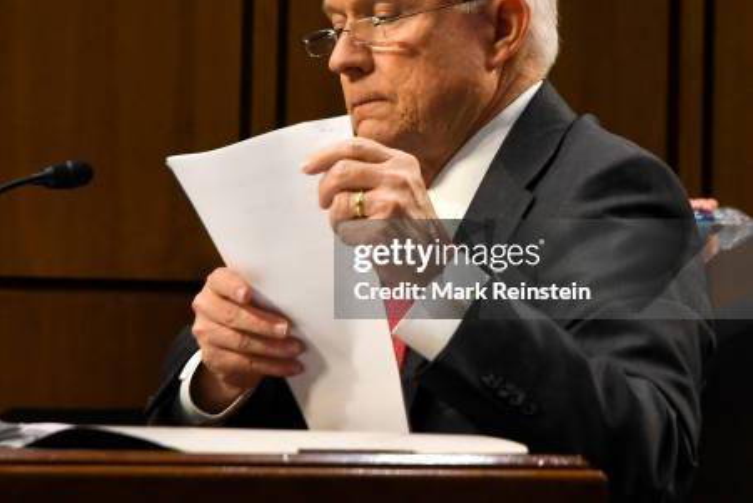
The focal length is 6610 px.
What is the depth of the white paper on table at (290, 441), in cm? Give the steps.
Opposite edges: (140, 438), (527, 449)
Real size ≈ 29.5 cm
Apparent size = sqrt((527 - 140)^2 + (449 - 438)^2) = 387 px
Depth = focal length * real size / apparent size = 6610 * 29.5 / 387 = 503.9 cm
